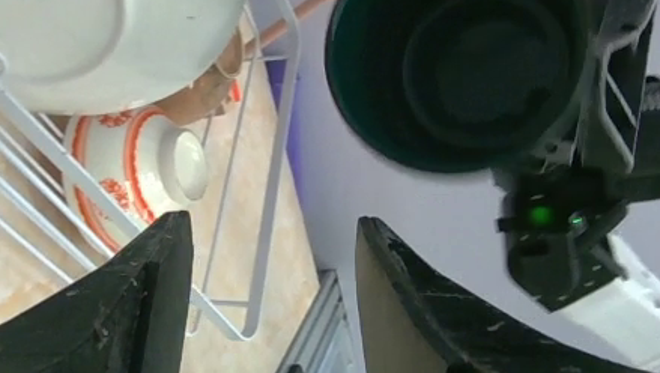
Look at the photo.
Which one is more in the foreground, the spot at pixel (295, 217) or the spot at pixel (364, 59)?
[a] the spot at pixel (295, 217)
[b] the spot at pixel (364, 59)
b

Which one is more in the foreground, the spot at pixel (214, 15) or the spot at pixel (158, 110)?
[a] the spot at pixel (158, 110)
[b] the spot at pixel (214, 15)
b

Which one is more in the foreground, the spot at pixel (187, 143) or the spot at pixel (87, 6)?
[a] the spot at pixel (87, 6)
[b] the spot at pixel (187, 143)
a

